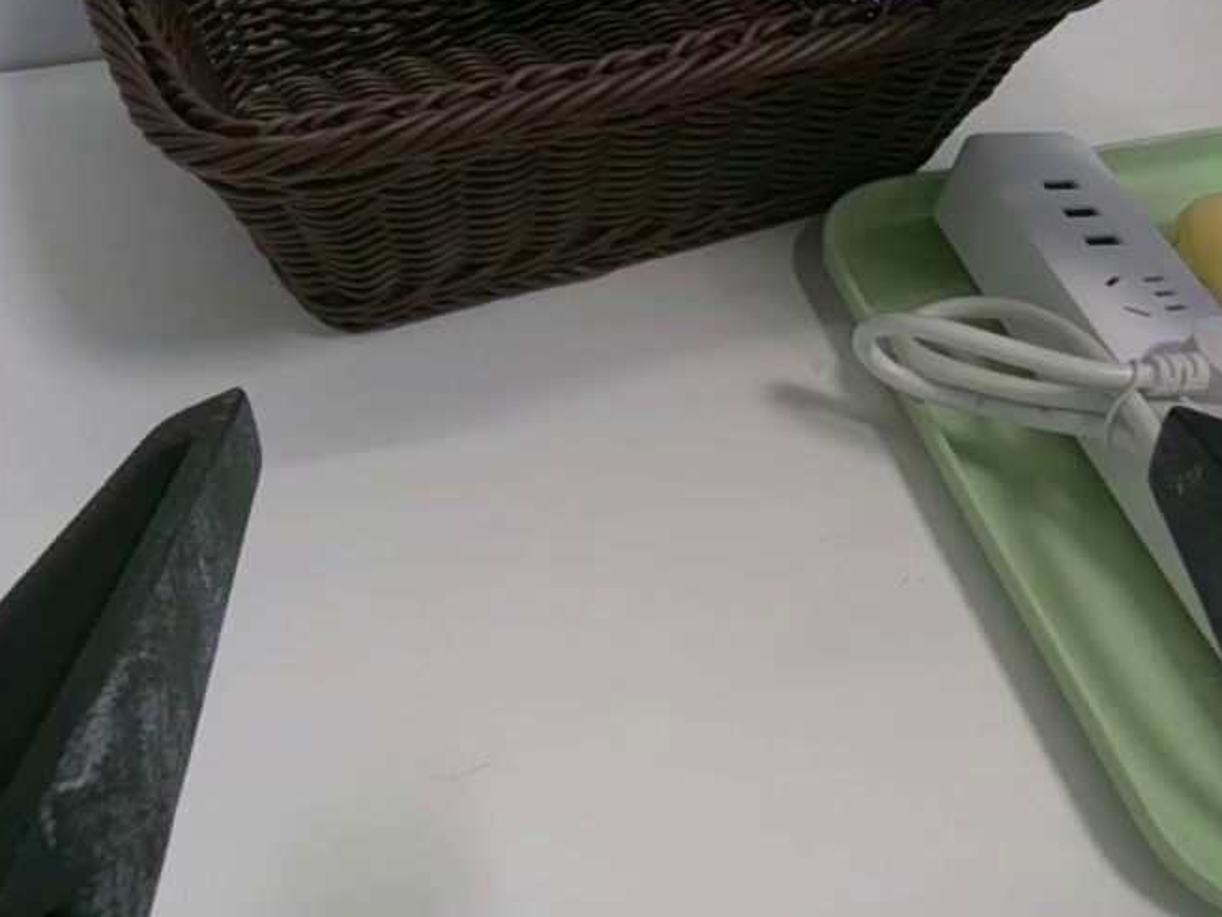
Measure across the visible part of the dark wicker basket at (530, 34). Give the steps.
Physical size ≈ 26.3 cm
Edges: (109, 61), (1013, 61)
Size in pixels = 1013 - 109 = 904 px
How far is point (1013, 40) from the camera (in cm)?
35.6
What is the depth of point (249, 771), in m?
0.291
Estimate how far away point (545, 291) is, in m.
0.399
